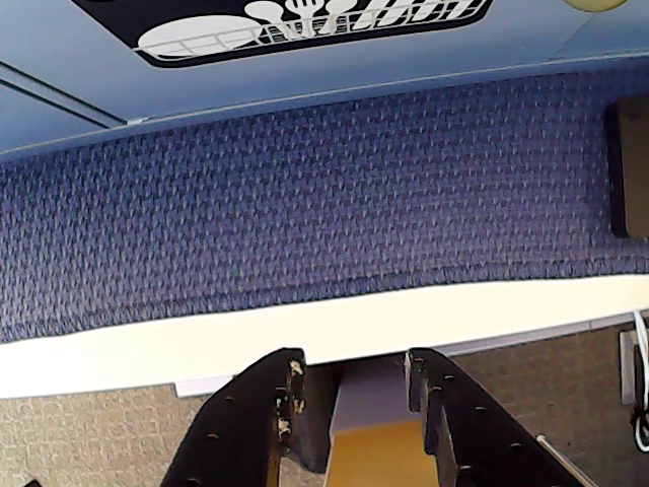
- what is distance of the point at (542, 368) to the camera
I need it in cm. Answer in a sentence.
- The point at (542, 368) sits 124.3 centimeters from the camera.
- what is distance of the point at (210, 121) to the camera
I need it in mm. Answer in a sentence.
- The distance from the camera to the point at (210, 121) is 377 millimeters.
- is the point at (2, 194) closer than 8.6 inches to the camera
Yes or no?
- No
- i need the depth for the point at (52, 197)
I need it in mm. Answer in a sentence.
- In this image, the depth of the point at (52, 197) is roughly 383 millimeters.
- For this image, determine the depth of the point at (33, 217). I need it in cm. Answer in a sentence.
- The distance from the camera to the point at (33, 217) is 38.5 centimeters.
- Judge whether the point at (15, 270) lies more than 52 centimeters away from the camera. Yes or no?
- No
